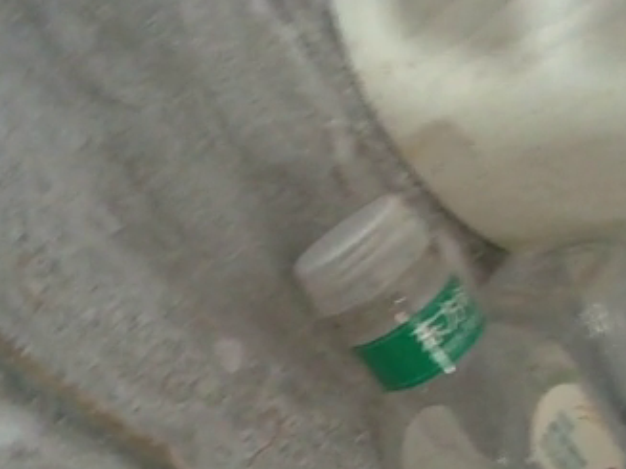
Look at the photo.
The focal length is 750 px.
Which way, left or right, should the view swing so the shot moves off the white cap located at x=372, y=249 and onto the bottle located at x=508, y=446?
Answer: right
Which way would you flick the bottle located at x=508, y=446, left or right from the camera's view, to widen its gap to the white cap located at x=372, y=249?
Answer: right
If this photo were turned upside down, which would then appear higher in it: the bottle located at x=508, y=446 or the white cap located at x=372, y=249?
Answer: the bottle
